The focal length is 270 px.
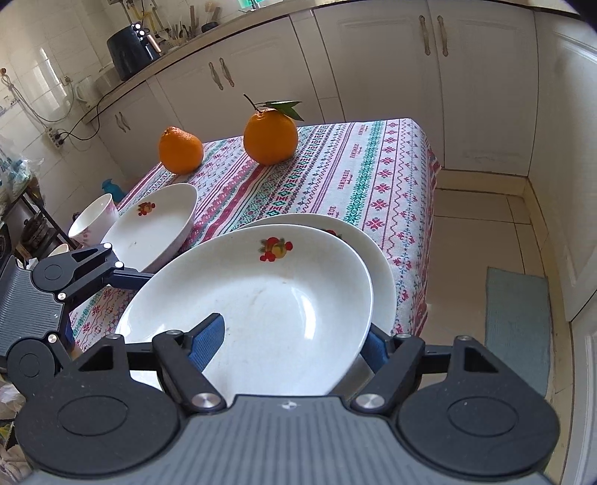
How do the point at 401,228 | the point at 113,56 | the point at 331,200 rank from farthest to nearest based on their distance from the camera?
the point at 113,56 > the point at 331,200 > the point at 401,228

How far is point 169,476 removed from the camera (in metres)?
0.03

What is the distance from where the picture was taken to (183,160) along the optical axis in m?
0.45

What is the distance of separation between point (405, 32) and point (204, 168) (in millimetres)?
768

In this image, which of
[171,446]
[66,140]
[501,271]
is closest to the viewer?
[171,446]

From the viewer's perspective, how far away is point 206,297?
0.653 ft

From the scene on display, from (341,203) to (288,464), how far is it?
0.27m

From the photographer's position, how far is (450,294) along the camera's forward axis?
0.73 meters

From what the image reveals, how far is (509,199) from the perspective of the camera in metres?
0.85

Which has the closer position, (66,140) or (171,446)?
(171,446)

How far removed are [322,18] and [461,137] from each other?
646mm

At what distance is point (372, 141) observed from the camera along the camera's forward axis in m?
0.36

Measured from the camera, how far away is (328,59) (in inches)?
31.06

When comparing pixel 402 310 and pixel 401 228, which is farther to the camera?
pixel 401 228

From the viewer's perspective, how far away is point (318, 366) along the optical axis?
0.440 ft

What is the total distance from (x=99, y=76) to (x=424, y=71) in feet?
5.89

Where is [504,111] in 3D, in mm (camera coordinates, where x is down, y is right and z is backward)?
(-500, 743, -642)

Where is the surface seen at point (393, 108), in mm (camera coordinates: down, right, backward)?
(-531, 377, -846)

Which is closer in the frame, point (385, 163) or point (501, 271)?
point (385, 163)

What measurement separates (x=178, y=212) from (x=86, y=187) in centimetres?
171.5

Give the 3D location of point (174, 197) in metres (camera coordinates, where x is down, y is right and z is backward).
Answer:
(-0.087, -0.169, -0.378)

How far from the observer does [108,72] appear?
1155mm

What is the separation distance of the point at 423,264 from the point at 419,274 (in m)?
0.03
